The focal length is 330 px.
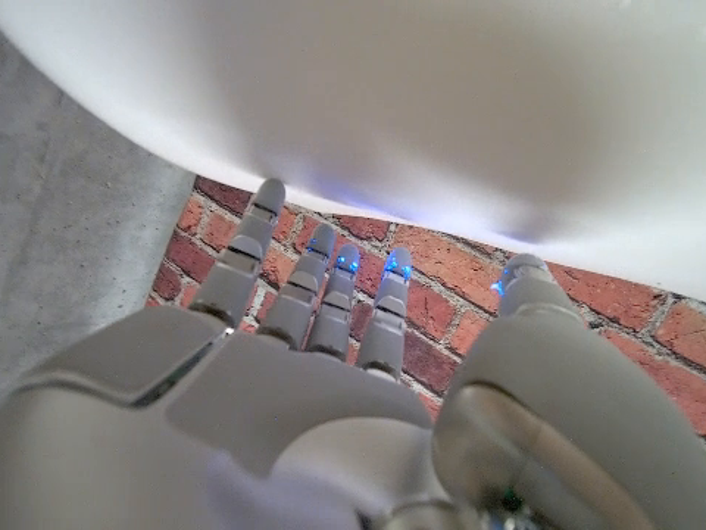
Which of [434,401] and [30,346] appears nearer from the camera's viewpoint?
[434,401]

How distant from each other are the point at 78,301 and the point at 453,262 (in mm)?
677

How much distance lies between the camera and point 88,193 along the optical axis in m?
0.526

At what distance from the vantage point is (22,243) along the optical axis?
1.598ft

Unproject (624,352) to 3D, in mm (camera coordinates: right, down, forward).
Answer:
(345, 103, 410)

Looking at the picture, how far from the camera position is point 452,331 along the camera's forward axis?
1.548 ft

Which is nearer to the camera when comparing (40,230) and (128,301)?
(40,230)

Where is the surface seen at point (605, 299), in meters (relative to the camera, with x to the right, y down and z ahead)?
(0.323, 0.042, 0.415)

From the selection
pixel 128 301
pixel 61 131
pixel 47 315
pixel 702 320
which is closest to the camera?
pixel 702 320

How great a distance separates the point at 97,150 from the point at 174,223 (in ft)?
0.495

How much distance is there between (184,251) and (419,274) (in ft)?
1.395

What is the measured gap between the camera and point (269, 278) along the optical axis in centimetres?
55.1

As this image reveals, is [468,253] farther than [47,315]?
No

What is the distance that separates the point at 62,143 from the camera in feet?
1.522

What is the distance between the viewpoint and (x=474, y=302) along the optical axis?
46.3cm

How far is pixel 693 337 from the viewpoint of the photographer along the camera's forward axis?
390mm

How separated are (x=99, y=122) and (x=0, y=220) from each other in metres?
0.178

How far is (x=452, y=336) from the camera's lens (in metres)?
0.471

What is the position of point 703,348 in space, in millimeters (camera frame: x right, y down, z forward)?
(421, 93, 387)

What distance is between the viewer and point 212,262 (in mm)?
584

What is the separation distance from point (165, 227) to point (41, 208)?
0.172 m

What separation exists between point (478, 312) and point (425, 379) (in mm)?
120

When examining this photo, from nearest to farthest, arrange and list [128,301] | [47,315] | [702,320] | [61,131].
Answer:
1. [702,320]
2. [61,131]
3. [47,315]
4. [128,301]
